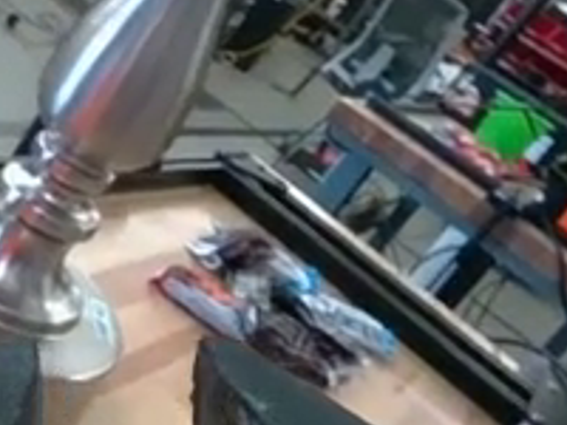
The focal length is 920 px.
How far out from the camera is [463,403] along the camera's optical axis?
72.3 cm

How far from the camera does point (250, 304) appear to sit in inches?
23.15

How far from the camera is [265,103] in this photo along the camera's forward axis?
4.719 metres

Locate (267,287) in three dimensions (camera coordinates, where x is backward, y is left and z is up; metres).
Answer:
(-0.658, 0.013, -0.052)

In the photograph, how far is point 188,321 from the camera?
54.8cm

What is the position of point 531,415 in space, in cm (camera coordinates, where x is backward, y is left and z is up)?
(-74.6, -17.6, -15.1)

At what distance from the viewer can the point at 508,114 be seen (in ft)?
7.404

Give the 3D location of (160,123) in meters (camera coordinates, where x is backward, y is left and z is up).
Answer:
(-0.352, 0.047, 0.034)

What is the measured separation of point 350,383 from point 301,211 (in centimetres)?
26.7

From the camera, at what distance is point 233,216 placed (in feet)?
2.510

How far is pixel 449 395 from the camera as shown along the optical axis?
719 millimetres

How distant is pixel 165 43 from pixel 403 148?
1492 mm

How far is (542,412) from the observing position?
749mm

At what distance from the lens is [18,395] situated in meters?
0.082

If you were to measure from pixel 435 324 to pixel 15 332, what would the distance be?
1.736 feet

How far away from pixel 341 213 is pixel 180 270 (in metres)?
1.467

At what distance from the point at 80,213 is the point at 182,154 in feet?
1.334
